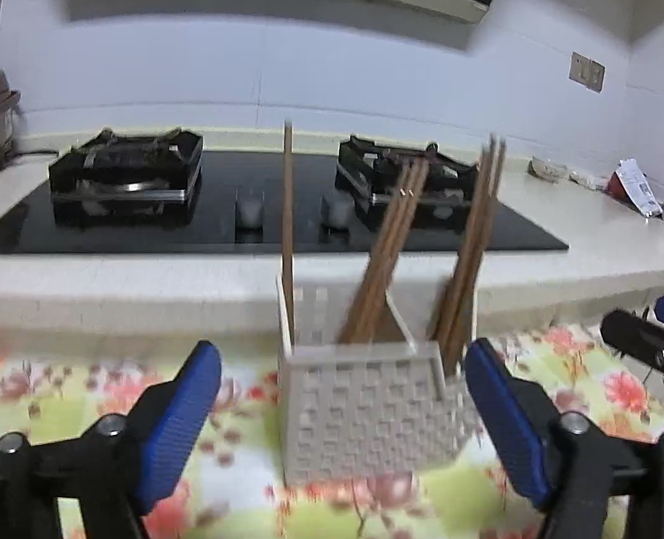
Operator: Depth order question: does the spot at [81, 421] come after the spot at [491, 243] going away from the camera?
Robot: No.
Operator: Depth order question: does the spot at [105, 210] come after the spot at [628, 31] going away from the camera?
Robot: No.
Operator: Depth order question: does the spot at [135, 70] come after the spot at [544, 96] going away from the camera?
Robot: No.
